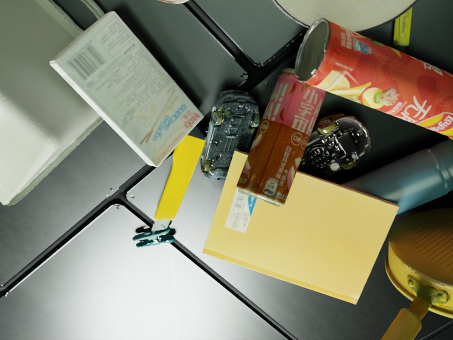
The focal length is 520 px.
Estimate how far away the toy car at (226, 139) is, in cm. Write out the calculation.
Edge pixels: (241, 90), (220, 179)
True size across the view ≈ 11.0 cm
Apparent size = √((241 − 220)² + (179 − 90)²) = 91 px
Distance from the camera = focal length × true size / apparent size = 520 × 11.0 / 91 = 62.9 cm
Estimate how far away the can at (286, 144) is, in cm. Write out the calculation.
Edge pixels: (302, 82), (257, 198)
True size across the view ≈ 13.9 cm
Apparent size = √((302 − 257)² + (198 − 82)²) = 124 px
Distance from the camera = focal length × true size / apparent size = 520 × 13.9 / 124 = 58.3 cm
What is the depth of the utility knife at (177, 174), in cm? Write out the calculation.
Edge pixels: (196, 128), (158, 230)
True size across the view ≈ 13.9 cm
Apparent size = √((196 − 158)² + (230 − 128)²) = 109 px
Distance from the camera = focal length × true size / apparent size = 520 × 13.9 / 109 = 66.3 cm
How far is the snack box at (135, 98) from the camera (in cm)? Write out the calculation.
Edge pixels: (79, 35), (182, 141)
True size across the view ≈ 16.2 cm
Apparent size = √((182 − 79)² + (141 − 35)²) = 148 px
Distance from the camera = focal length × true size / apparent size = 520 × 16.2 / 148 = 56.9 cm
